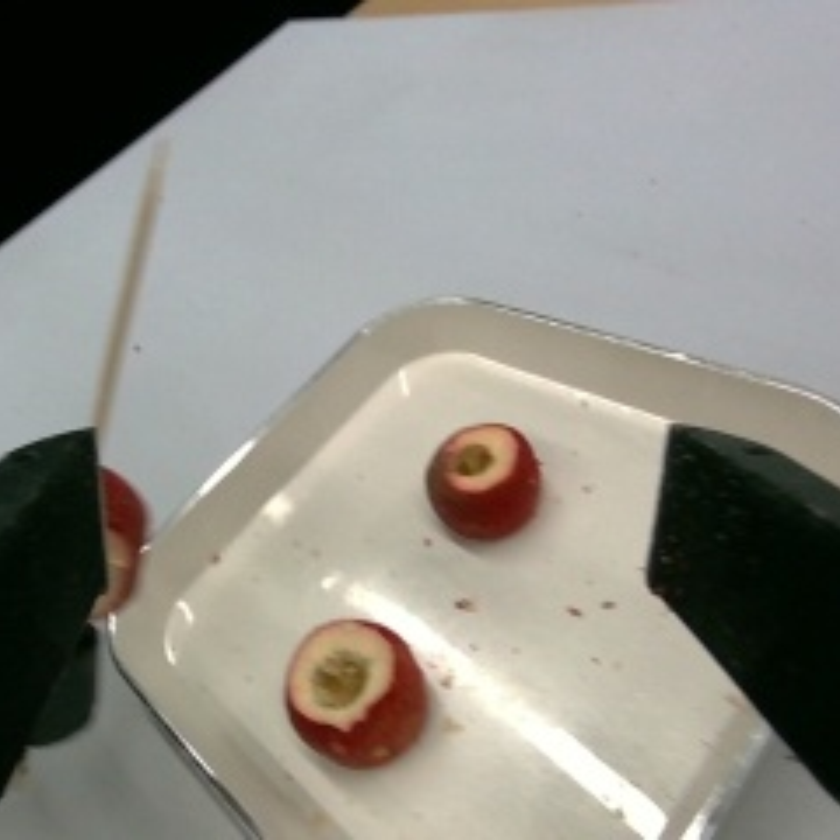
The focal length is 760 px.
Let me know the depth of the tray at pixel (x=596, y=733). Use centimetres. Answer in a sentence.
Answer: The distance between the lens and the tray at pixel (x=596, y=733) is 15.5 centimetres.
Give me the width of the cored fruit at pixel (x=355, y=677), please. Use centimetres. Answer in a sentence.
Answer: A grasp on the cored fruit at pixel (x=355, y=677) requires a jaw opening of about 3.0 centimetres.
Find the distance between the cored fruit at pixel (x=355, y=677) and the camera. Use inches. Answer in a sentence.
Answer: From the viewpoint of this photo, the cored fruit at pixel (x=355, y=677) is 6.5 inches away.
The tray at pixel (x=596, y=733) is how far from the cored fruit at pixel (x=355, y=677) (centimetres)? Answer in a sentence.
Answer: The distance of the cored fruit at pixel (x=355, y=677) from the tray at pixel (x=596, y=733) is about 5.1 centimetres.
